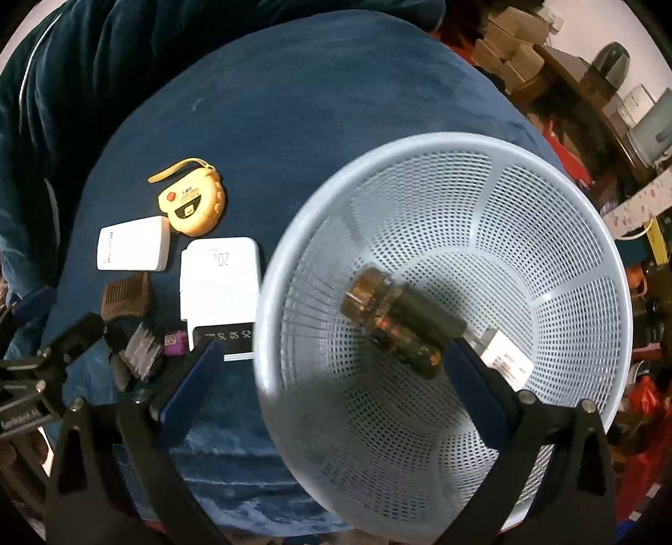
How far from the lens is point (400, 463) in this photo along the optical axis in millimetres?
149

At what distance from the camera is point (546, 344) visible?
0.166m

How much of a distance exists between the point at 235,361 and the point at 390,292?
0.141 m

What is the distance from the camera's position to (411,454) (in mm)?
156

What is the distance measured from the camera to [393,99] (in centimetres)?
24.6

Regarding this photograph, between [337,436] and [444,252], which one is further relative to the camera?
[444,252]

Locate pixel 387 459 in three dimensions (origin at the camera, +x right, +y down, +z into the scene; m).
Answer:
(0.037, 0.133, 0.150)

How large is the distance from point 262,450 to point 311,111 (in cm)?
34.0

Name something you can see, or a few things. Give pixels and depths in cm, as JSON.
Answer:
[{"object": "white box", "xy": [505, 357], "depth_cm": 14.9}, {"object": "dark jar", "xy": [398, 328], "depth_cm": 14.7}]

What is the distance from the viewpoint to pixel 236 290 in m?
0.193

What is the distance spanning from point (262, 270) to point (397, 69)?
0.301 metres

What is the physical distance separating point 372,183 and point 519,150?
0.365ft

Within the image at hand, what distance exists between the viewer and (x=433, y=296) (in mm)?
193

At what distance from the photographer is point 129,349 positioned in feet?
0.678

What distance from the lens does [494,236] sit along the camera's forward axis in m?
0.192

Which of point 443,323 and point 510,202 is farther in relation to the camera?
point 510,202

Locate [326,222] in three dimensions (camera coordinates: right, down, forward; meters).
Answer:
(-0.006, -0.029, 0.150)

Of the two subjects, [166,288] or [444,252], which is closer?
[444,252]
